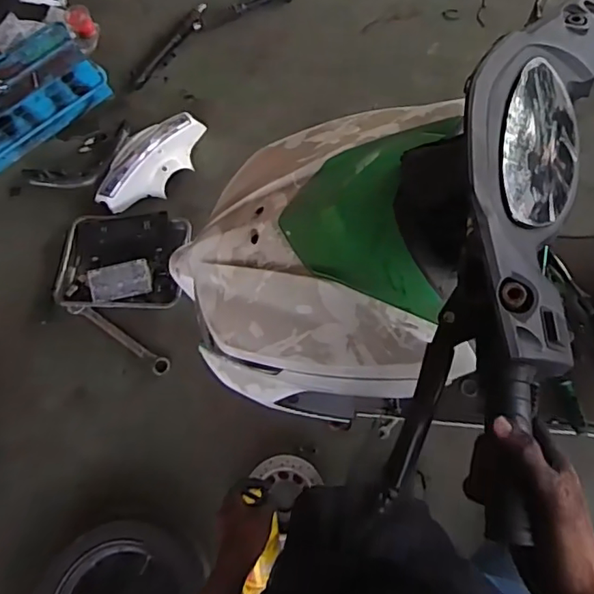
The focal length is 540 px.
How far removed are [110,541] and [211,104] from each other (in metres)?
1.32

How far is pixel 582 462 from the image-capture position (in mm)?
1381

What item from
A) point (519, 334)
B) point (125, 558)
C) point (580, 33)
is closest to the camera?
point (519, 334)

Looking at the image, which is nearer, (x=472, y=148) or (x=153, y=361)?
(x=472, y=148)

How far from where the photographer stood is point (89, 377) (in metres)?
1.73

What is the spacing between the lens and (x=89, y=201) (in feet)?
6.08

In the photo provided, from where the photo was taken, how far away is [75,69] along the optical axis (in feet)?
5.87

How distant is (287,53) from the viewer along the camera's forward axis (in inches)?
74.08

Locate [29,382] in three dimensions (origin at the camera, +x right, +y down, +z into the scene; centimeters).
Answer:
(-78.1, 23.4, 173.4)

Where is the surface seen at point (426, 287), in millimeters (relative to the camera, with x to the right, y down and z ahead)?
(148, -13, 606)

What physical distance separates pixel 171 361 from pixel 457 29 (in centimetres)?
151.2

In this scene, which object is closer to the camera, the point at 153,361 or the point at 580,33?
the point at 580,33

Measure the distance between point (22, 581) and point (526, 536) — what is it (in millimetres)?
1670

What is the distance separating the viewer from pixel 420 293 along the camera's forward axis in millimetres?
606

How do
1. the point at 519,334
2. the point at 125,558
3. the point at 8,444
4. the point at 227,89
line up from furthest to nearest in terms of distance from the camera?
the point at 227,89
the point at 8,444
the point at 125,558
the point at 519,334

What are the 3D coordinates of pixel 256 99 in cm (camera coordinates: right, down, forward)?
(-14.5, -70.9, 184.3)

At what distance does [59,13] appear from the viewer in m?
1.99

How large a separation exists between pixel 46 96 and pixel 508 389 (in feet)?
6.10

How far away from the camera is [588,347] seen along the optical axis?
3.471 feet

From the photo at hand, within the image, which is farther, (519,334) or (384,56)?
(384,56)

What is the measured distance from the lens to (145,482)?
171.1 centimetres

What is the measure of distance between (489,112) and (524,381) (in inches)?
8.88

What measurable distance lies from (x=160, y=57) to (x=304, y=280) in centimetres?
160.6
